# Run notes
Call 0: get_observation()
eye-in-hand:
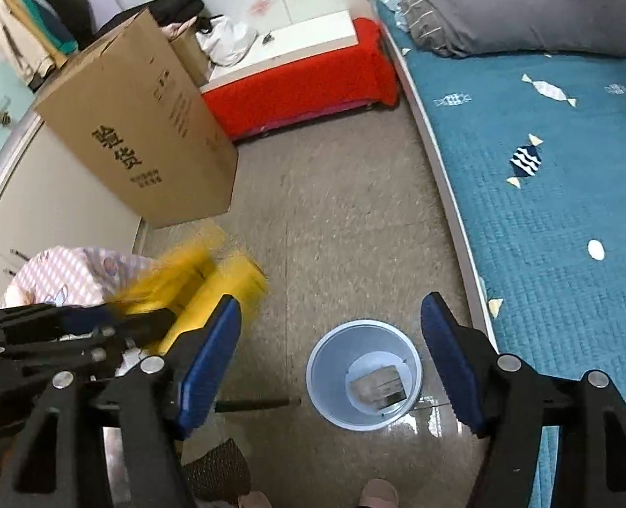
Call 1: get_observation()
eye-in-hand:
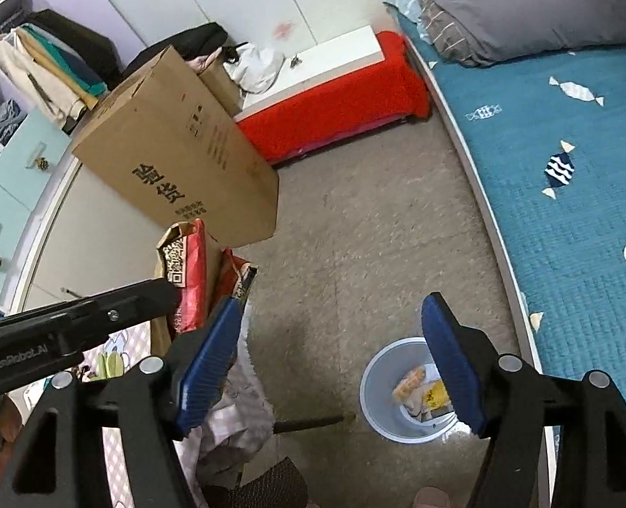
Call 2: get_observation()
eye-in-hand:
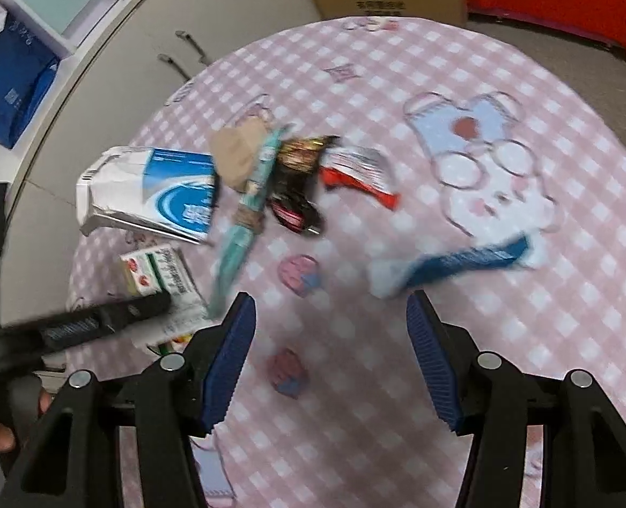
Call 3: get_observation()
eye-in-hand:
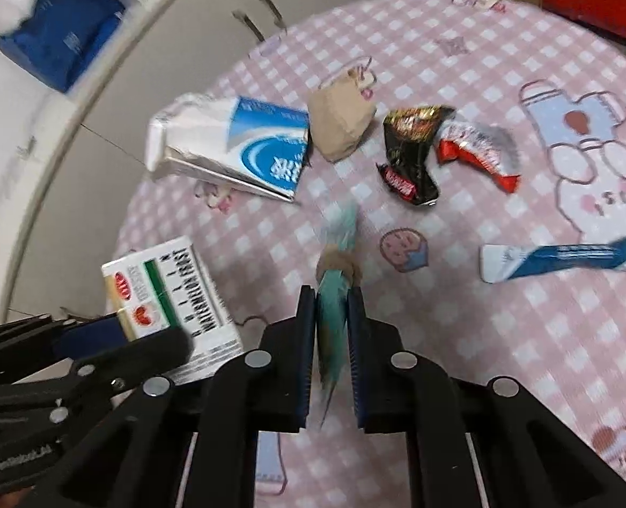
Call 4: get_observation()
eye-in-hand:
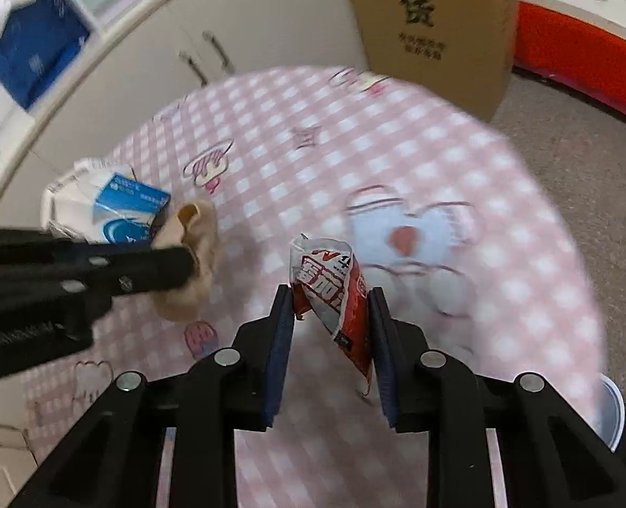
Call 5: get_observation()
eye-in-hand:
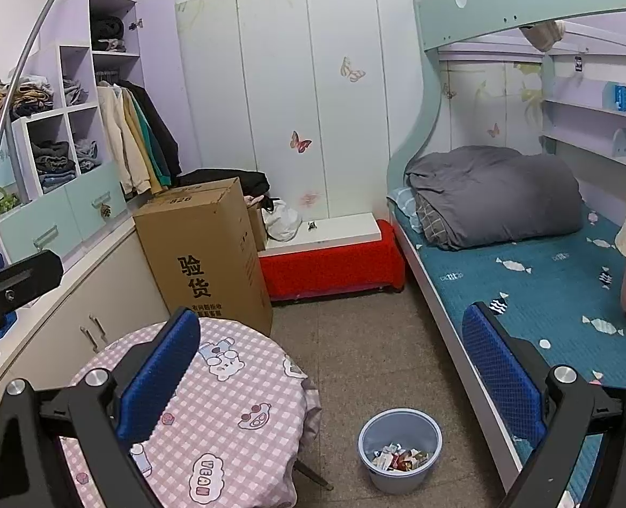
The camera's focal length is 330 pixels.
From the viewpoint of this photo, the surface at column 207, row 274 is 143.4 centimeters away.
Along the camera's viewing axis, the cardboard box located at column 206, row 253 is 138.0 centimeters out.
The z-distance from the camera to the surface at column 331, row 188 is 199.6 centimeters.
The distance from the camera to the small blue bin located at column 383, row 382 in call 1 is 79.5 centimeters.
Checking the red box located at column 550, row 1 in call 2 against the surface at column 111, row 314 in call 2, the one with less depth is the surface at column 111, row 314 in call 2.
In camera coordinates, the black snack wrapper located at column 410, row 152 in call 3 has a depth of 18.5 centimeters.
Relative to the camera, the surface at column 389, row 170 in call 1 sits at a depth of 131.2 centimeters.
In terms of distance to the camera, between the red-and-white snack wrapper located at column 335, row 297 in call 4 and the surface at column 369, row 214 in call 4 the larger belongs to the surface at column 369, row 214 in call 4.
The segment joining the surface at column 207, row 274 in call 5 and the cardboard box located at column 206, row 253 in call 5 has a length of 10.8 centimeters.
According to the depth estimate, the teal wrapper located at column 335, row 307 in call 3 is 11.6 centimeters from the camera.
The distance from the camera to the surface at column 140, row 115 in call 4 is 56.9 centimeters.
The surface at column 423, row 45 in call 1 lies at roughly 93.6 centimeters from the camera.
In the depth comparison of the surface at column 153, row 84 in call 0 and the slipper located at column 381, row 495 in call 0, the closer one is the slipper located at column 381, row 495 in call 0.
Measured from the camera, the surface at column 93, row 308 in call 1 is 11.6 centimeters away.
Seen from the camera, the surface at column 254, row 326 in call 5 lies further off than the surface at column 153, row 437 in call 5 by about 109.1 centimeters.
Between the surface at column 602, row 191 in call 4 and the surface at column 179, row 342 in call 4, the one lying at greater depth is the surface at column 602, row 191 in call 4.
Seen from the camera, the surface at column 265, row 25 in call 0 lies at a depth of 127.5 centimeters.
